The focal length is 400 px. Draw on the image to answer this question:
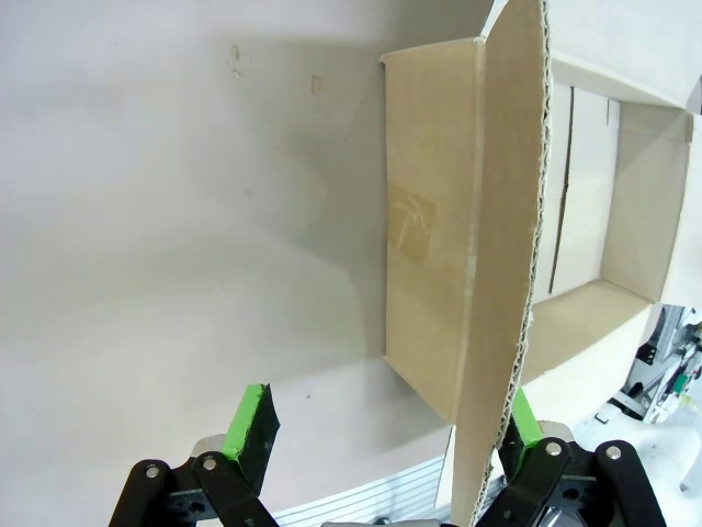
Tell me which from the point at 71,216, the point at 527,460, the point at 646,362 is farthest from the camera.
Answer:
the point at 646,362

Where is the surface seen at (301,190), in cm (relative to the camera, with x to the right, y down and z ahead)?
(-3.4, -5.4, 26.6)

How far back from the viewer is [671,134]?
13.09 inches

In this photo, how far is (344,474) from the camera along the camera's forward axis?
0.393 m

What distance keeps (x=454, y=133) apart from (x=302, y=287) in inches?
6.08

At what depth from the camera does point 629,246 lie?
42.5cm

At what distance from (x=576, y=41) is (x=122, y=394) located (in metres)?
0.407

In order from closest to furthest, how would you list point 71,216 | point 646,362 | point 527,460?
point 527,460 < point 71,216 < point 646,362

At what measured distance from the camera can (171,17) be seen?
0.188 meters

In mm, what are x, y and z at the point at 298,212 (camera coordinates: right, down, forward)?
(-36, -39, 272)

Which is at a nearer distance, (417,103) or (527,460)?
(527,460)

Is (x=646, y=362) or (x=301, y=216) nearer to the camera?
(x=301, y=216)

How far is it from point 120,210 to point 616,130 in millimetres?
532

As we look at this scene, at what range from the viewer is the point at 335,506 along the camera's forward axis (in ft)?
2.088

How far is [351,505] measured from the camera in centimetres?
65.6

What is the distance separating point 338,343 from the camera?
325 millimetres

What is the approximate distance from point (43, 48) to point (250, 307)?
229 millimetres

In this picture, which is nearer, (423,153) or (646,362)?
(423,153)

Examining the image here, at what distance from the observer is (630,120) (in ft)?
1.258

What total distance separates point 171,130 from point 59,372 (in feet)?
0.622

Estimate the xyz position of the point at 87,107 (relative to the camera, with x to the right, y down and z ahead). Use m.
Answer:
(-0.156, -0.096, 0.186)

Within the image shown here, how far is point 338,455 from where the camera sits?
0.376 m

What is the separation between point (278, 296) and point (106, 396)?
155 mm
